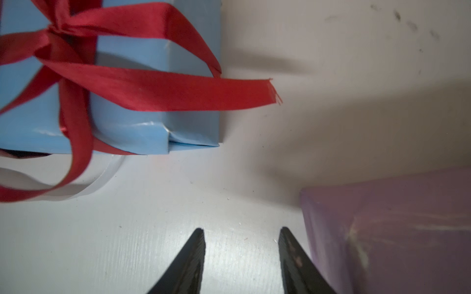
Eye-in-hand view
Input: Tell me whether the light blue box near (x=139, y=128) is left or right of the end effector. Reply in plain English.
Output: In the photo, the light blue box near (x=139, y=128) is found to the left of the gripper.
Input: Which way and how far, horizontally and vertically, to line the fingers up with the red ribbon near (x=166, y=91)? (Unit: cm) Reply in plain English.
Output: The gripper is lined up with the red ribbon near (x=166, y=91) once it moves 3.8 cm left and 7.3 cm up.
Input: how far is the red ribbon near (x=166, y=91) in front of gripper along the direction its pointing
(Unit: cm) Reply in plain English.
Output: For the fingertips to be even with the red ribbon near (x=166, y=91), the arm must advance 2.2 cm.
Input: Determine if the end effector, advanced 4.1 cm along its pointing direction, would still be short of the light blue box near (x=139, y=128).
Output: no
